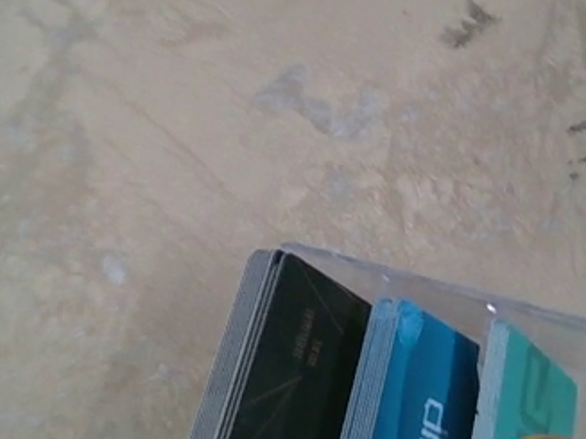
* **the surface at (386, 65) distance from lens:** 0.327 m
* **the surface at (456, 438) distance from the surface at (206, 196):** 0.152 m
* **nearer of the surface at (456, 438) and the surface at (271, 169):** the surface at (456, 438)
* **true distance the surface at (511, 70) to the surface at (386, 65):** 0.057 m
* **the surface at (491, 33) range from camera:** 0.326 m
* **camera-to-surface at (321, 192) distance:** 0.301 m
* **the surface at (206, 196) camera range:** 0.309 m
* **d(the surface at (491, 33), the surface at (321, 192)):** 0.114 m
